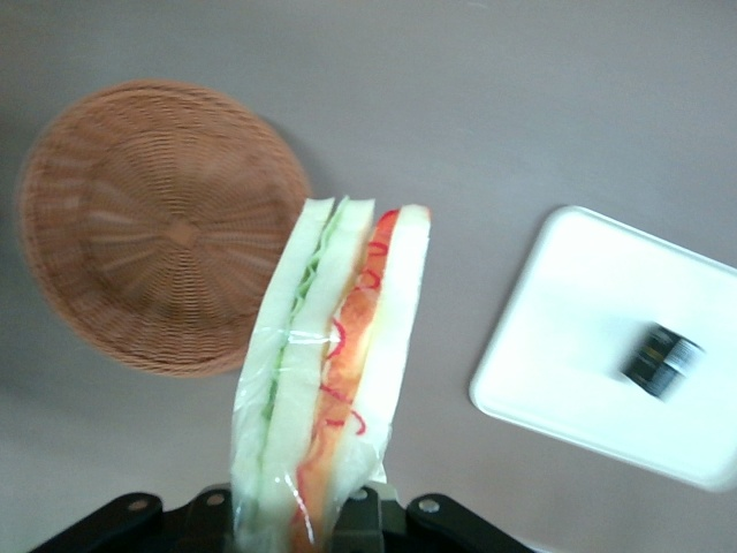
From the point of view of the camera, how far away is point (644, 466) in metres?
0.569

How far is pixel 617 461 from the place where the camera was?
1.861ft

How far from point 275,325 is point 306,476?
4.1 centimetres

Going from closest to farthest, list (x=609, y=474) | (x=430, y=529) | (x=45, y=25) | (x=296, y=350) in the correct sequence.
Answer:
(x=430, y=529) < (x=296, y=350) < (x=45, y=25) < (x=609, y=474)

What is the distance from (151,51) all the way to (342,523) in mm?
502

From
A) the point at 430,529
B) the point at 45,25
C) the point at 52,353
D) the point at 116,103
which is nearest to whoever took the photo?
the point at 430,529

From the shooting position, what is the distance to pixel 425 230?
13.9 cm

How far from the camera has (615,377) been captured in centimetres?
53.9

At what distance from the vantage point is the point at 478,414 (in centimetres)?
54.9

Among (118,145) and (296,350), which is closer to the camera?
(296,350)

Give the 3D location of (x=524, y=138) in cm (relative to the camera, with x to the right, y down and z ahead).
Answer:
(16.3, -15.3, 47.4)

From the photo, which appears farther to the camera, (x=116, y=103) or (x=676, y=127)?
(x=676, y=127)

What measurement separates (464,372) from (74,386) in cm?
46.8

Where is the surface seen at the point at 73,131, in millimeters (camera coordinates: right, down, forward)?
(-284, -143, 422)

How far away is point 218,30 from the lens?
0.445 m

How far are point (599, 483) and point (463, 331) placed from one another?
0.921 feet

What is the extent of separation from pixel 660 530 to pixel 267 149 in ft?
2.253

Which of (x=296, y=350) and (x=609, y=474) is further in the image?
(x=609, y=474)

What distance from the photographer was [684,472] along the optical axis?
1.879 ft

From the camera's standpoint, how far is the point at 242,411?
0.117 meters

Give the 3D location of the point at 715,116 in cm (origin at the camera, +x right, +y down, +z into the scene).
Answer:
(36.5, -17.5, 47.2)

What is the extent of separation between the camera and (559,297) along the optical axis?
0.514 metres

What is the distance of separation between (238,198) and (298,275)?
0.370 m
